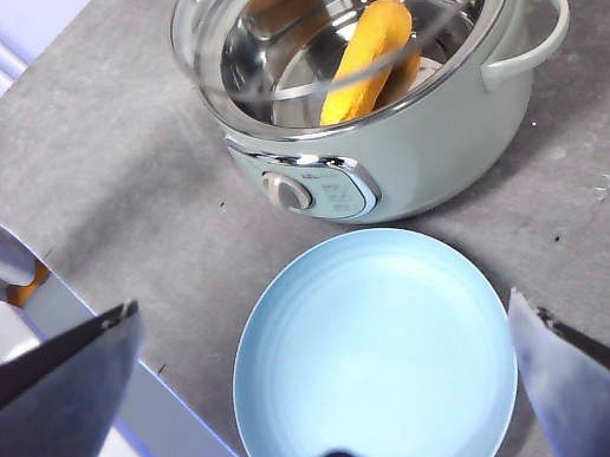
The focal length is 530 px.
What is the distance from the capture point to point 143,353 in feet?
1.562

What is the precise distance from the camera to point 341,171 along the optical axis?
0.347 metres

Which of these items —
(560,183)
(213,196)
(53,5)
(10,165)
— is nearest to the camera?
(560,183)

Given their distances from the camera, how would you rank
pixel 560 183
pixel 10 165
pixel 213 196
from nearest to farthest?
pixel 560 183
pixel 213 196
pixel 10 165

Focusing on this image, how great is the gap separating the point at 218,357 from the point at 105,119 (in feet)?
1.200

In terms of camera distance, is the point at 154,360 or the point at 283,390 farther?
the point at 154,360

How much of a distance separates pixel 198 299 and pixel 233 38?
0.226m

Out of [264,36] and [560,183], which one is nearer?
[560,183]

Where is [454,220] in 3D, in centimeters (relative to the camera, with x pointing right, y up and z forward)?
(11.6, 0.6, 40.9)

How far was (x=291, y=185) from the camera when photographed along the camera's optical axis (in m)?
0.374

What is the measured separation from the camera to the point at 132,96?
66.3 cm

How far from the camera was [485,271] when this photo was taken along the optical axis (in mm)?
381

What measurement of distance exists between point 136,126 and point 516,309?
574 millimetres

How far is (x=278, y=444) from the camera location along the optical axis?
0.379 metres

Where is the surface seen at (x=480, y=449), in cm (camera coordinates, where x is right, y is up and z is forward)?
(10.5, -13.3, 32.1)

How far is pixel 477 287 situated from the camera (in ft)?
1.187

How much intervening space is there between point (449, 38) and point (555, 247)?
19.2cm

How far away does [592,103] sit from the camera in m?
0.404

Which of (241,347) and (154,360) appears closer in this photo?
(241,347)

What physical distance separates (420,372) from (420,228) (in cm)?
11.3

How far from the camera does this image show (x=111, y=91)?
685 millimetres

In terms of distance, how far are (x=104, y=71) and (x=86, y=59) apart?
0.056 meters

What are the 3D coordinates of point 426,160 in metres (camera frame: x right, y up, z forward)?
(0.080, 0.046, 0.349)
